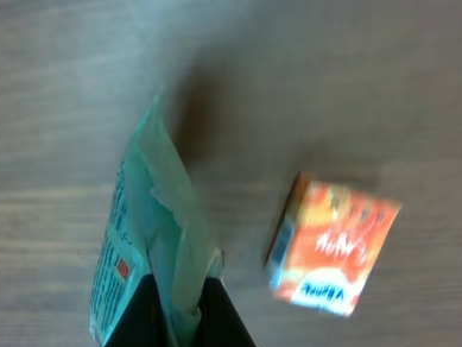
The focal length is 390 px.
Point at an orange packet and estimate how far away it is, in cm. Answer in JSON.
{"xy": [337, 221], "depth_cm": 20.9}
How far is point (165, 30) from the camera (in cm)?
21.0
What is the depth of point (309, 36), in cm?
21.0
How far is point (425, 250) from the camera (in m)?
0.246
